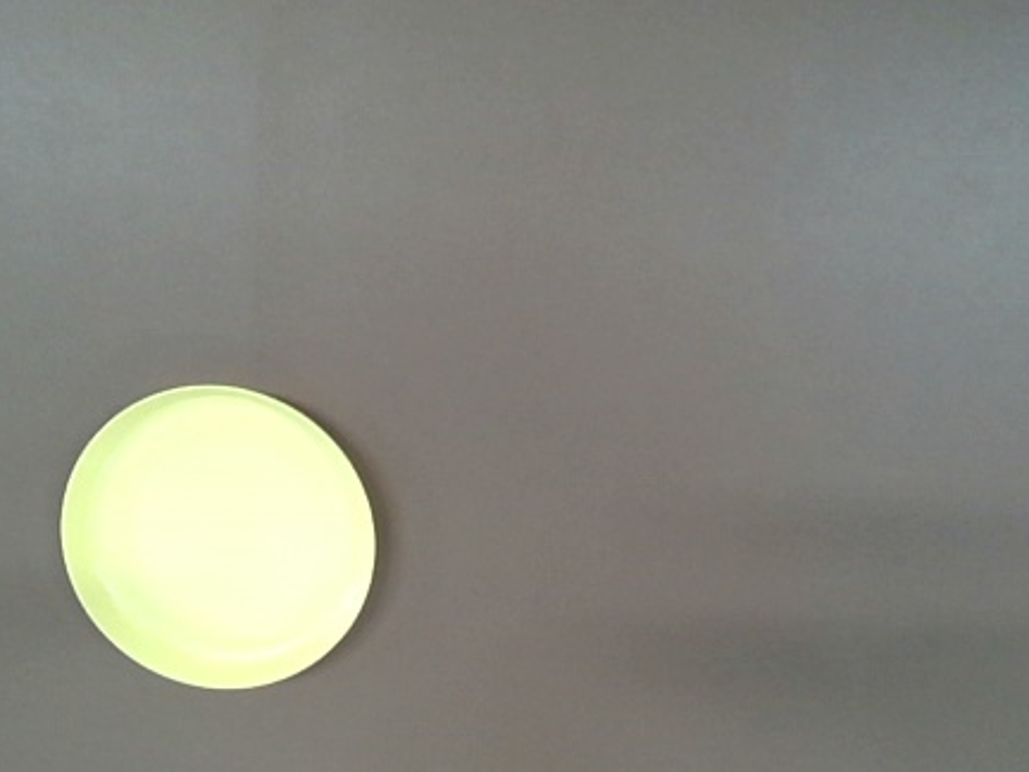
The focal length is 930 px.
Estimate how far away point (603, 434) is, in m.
0.54
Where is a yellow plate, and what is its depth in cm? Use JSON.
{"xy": [215, 523], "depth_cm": 55.2}
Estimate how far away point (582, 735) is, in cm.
57.9
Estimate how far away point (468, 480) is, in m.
0.55
